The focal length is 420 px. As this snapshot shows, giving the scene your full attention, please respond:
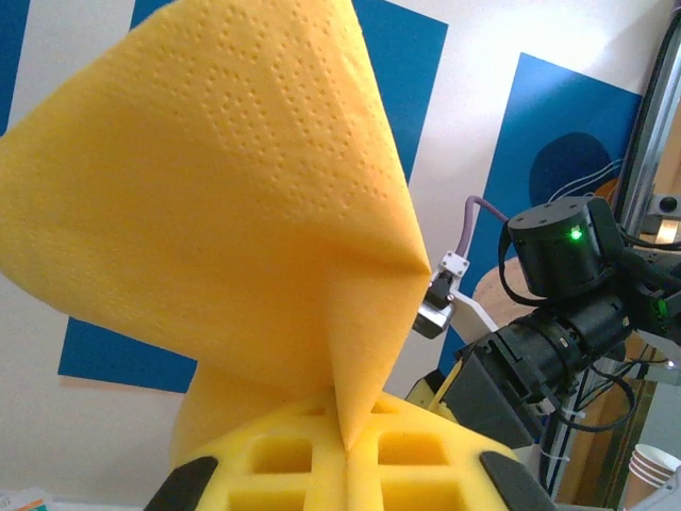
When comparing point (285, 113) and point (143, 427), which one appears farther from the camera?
point (143, 427)

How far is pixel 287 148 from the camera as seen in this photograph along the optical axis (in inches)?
2.78

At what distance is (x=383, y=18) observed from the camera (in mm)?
594

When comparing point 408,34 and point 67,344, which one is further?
point 408,34

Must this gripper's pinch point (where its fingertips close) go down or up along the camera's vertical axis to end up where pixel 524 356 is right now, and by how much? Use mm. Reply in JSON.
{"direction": "down", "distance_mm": 31}

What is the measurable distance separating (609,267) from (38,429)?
27.49 inches

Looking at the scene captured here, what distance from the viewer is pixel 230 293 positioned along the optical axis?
8.5cm

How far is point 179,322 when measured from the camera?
0.087m

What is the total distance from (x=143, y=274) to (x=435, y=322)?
26.3 cm

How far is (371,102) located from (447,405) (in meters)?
0.218

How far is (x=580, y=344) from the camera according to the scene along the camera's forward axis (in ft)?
0.992

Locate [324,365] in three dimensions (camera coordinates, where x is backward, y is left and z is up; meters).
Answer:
(-0.090, 0.004, -0.024)

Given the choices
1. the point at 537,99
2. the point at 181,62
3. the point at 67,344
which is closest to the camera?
the point at 181,62

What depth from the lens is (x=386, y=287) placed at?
7.5cm

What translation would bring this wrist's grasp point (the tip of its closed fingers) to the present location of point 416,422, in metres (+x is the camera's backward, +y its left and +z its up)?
(0.020, -0.012, 0.005)

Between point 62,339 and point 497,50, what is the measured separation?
0.751 m

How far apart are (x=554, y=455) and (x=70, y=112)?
0.809 metres

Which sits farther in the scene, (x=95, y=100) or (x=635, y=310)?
(x=635, y=310)

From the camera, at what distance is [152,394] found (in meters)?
0.589

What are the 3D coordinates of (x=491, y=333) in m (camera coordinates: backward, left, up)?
(-0.270, -0.097, -0.051)

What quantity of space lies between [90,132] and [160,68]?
0.68 inches

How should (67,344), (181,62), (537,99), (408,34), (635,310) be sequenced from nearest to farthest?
(181,62), (635,310), (67,344), (408,34), (537,99)

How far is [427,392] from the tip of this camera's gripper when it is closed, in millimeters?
268

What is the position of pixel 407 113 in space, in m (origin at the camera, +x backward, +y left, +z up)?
(-0.617, -0.097, 0.209)

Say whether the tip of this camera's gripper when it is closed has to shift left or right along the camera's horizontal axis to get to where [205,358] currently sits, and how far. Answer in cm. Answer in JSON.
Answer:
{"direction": "left", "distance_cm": 3.1}

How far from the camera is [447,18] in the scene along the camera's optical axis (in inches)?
24.13

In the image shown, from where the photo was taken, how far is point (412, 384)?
66.3 cm
